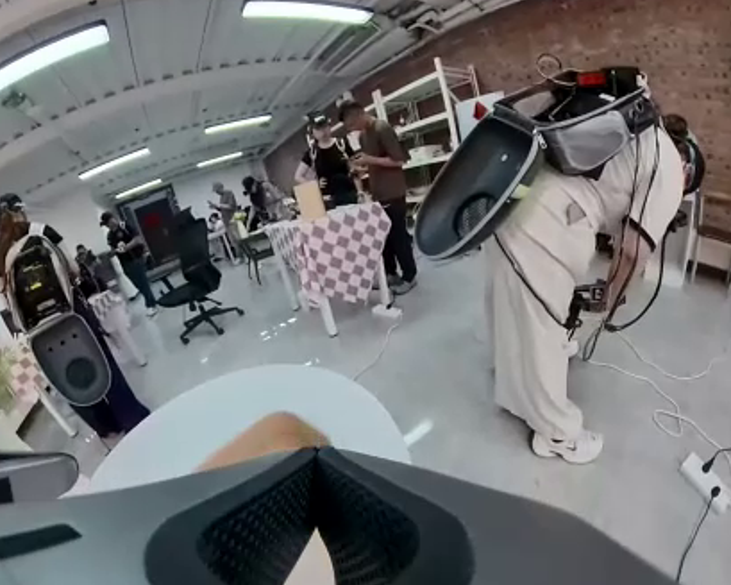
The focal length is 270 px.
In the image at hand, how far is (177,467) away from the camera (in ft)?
0.926

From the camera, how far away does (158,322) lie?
2.711 metres

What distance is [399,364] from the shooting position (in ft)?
4.671

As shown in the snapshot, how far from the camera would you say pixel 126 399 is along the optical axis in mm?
1094

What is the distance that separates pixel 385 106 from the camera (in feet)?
10.072

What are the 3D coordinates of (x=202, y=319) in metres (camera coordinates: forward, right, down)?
(2.208, -1.499, 0.232)

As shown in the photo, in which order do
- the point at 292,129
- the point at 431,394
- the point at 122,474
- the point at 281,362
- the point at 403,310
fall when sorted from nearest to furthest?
the point at 122,474, the point at 431,394, the point at 281,362, the point at 403,310, the point at 292,129

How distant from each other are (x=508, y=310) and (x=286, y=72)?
4087mm

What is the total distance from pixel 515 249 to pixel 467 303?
1.208 m

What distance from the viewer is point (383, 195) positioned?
196.3cm

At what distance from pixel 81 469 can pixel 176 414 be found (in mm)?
1540

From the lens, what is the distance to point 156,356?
1942 millimetres

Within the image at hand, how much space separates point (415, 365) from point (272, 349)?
979 mm

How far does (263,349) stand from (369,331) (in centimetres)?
75.3

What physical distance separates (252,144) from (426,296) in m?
4.993

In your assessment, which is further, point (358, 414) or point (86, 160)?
point (86, 160)

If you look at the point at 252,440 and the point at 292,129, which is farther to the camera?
the point at 292,129

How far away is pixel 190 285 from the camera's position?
216.3 cm

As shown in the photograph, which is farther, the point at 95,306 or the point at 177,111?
the point at 177,111

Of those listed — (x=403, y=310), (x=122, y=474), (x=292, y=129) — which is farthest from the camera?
(x=292, y=129)

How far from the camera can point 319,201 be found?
1.523m

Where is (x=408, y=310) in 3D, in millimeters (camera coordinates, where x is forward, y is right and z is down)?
(1933, 306, 124)

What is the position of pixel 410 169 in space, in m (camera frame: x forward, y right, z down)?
(3.499, 0.618, -1.628)
